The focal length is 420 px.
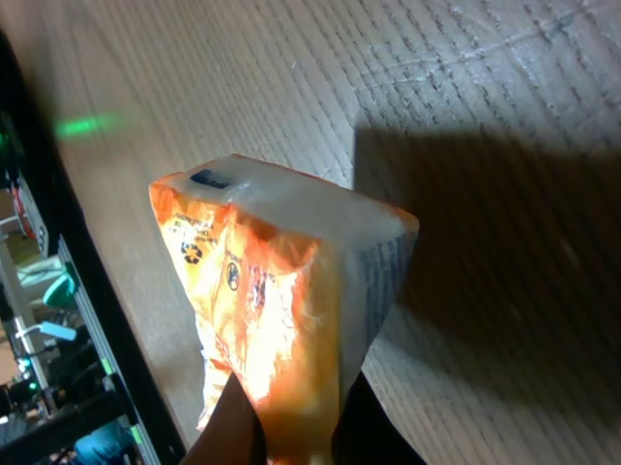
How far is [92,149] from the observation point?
0.877 feet

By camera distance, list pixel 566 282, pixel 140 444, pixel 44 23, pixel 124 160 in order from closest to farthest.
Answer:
1. pixel 566 282
2. pixel 124 160
3. pixel 44 23
4. pixel 140 444

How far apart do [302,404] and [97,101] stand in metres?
0.235

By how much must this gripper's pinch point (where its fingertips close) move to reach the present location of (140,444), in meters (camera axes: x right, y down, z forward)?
(-0.138, 0.146, 0.251)

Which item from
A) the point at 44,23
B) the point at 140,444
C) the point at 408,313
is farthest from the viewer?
the point at 140,444

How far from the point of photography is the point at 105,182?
0.878 ft

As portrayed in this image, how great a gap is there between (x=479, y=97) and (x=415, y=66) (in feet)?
0.051

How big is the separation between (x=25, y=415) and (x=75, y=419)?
3.380 feet

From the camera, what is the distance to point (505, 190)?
0.084 meters

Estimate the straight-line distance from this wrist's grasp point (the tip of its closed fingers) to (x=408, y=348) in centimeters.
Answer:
3.8

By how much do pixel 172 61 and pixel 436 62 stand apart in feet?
0.371

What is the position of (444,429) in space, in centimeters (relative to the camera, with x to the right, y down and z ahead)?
(3.6, 5.3, 11.4)

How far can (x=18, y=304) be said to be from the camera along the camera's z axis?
125.1 cm

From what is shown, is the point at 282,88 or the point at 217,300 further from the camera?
the point at 282,88

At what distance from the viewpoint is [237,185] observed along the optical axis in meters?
0.077

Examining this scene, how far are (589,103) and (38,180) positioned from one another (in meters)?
0.397

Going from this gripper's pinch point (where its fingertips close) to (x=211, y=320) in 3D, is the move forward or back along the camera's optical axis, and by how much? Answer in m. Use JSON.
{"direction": "back", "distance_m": 0.018}

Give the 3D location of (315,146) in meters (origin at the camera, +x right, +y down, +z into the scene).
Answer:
(0.001, -0.024, 0.118)

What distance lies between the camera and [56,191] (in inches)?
13.82

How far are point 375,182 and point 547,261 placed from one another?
4.2cm

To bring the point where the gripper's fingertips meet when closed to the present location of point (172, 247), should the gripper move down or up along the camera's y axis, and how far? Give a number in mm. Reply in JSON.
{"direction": "up", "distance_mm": 31}

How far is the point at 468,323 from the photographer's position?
99 millimetres

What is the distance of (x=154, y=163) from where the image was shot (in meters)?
0.201

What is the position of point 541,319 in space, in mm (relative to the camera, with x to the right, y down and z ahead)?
(46, 17, 87)

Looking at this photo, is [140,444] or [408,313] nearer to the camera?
[408,313]

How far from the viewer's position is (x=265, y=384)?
0.217 feet

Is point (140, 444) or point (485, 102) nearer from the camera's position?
point (485, 102)
